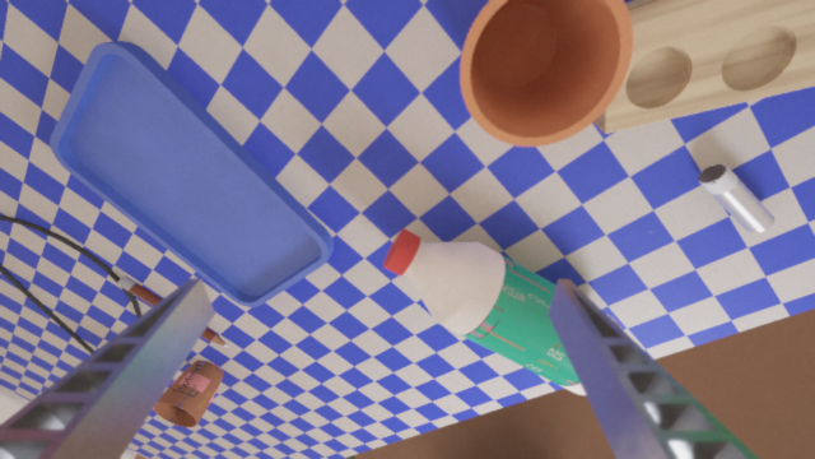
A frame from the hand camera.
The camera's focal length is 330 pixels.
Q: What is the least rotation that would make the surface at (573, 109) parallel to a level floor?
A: 89°
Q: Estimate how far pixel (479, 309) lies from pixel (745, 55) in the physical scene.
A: 17.8cm
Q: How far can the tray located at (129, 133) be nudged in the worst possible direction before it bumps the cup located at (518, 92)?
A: 15.6cm
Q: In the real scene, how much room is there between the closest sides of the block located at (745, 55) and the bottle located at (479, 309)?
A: 9.4cm
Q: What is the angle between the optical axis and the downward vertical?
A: 35°
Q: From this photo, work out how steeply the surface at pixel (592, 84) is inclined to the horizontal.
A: 89°
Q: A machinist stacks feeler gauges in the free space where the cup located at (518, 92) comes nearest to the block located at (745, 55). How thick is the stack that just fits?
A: 0.9cm
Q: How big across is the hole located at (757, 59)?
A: 2.6cm
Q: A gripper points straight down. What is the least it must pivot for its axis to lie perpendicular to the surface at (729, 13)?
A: 0°
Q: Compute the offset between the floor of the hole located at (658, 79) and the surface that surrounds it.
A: 0.9cm
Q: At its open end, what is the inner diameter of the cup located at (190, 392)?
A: 4.9cm
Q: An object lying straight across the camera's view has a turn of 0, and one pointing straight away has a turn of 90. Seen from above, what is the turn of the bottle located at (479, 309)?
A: 28°
